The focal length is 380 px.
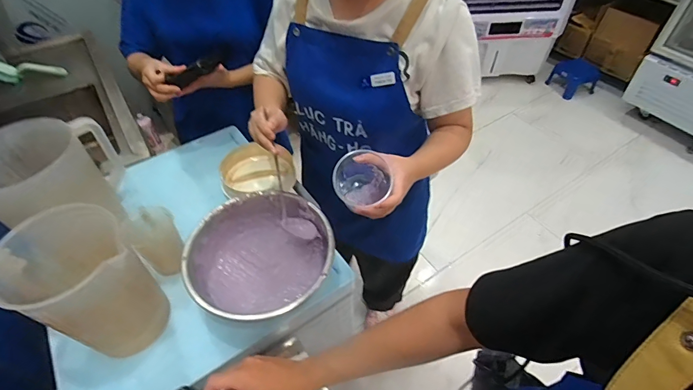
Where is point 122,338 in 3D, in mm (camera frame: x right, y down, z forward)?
(-366, 235, 616)

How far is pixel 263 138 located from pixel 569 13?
2370mm

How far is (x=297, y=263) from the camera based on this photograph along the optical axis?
0.734m

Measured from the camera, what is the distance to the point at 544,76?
234.3cm

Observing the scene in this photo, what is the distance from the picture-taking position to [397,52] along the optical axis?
2.203 ft

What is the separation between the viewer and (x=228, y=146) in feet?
3.342

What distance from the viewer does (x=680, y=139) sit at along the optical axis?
77.88 inches

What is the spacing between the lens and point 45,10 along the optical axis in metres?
1.578

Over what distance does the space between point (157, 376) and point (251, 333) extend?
16.4cm

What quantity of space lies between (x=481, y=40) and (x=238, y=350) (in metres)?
2.136

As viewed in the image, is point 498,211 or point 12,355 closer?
point 12,355

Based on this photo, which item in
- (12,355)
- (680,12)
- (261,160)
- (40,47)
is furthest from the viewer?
(680,12)

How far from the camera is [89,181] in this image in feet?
2.321

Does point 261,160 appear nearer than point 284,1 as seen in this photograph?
No

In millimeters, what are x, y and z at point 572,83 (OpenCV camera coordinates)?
(1395, -686, 2333)

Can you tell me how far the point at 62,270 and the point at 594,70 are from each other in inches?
107.46

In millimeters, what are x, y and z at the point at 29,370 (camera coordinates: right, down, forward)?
(-536, 296, 637)

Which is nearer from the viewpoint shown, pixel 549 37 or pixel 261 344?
pixel 261 344

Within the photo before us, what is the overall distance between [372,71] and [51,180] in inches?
23.74

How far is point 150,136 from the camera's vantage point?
200.8 centimetres

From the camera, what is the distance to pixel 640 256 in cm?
23.2

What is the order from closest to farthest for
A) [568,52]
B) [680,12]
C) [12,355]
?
1. [12,355]
2. [680,12]
3. [568,52]

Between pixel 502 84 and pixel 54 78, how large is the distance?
2.243 m
